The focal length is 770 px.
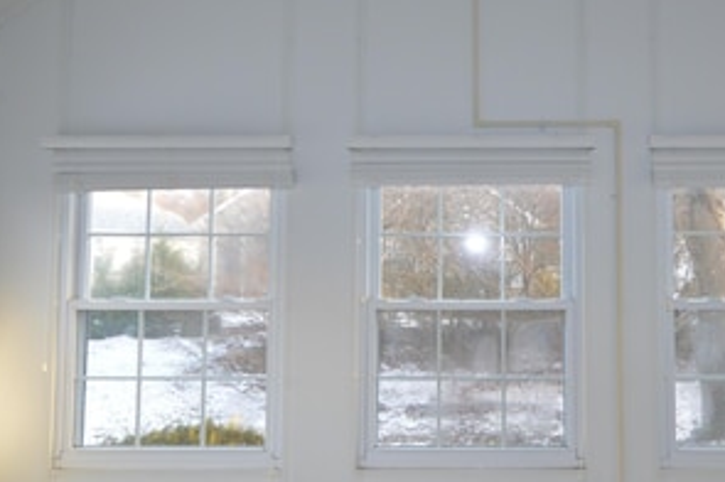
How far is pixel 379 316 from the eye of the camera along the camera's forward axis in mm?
3081

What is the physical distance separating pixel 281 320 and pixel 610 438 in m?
1.35

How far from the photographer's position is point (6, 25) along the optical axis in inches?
129

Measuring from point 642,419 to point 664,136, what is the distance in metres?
1.09

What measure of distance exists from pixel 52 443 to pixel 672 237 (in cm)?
254

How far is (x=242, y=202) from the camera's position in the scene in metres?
3.17

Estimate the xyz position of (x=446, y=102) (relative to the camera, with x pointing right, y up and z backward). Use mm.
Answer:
(341, 549, -3011)

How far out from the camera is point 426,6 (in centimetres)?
304

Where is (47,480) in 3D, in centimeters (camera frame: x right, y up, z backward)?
(-118, -92, -316)

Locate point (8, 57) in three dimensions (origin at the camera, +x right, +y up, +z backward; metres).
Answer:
(-1.38, 0.73, -3.25)

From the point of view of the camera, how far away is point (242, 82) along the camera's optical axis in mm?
3126

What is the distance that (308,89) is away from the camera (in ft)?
10.1

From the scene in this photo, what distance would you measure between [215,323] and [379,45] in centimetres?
128

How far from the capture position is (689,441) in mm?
2891

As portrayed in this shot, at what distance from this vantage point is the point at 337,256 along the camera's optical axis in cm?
305

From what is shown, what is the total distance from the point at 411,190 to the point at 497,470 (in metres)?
1.15

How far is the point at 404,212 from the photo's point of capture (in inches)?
122

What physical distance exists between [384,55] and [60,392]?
1.83m
